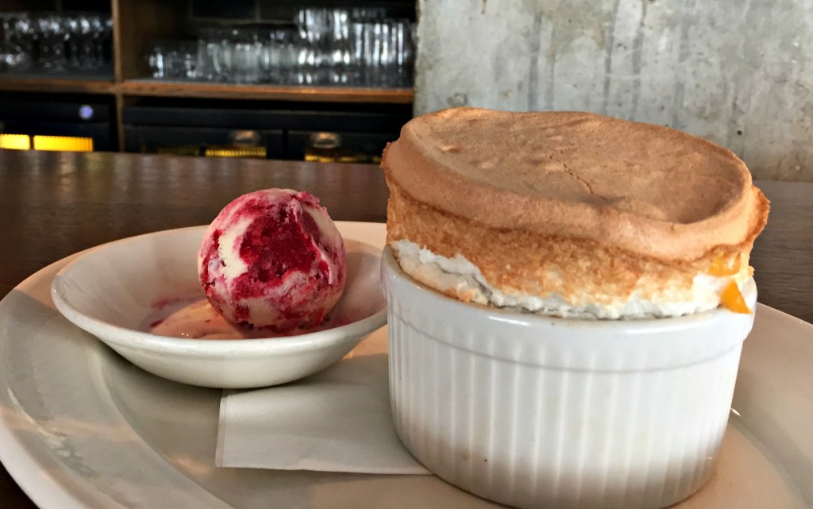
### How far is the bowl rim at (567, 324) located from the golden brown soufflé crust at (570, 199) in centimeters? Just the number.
3.1

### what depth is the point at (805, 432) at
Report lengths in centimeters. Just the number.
30.9

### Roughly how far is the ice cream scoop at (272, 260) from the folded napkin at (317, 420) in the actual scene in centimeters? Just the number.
6.9

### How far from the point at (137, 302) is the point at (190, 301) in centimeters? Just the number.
2.0

